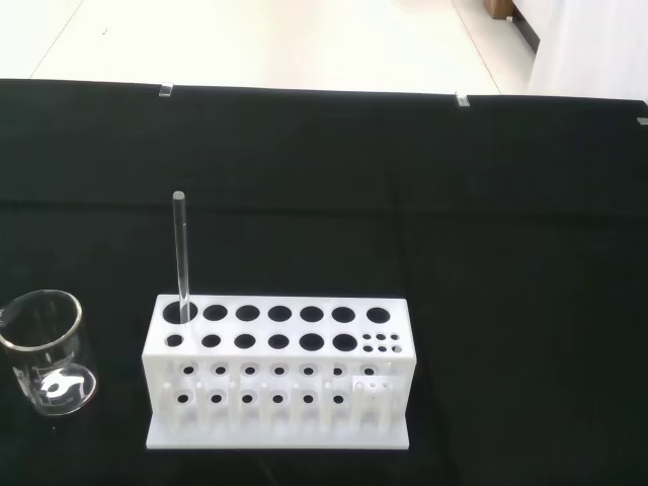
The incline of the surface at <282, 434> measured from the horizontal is 6 degrees.
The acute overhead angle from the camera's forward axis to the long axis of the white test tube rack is 85 degrees.
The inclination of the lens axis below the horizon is 41 degrees.
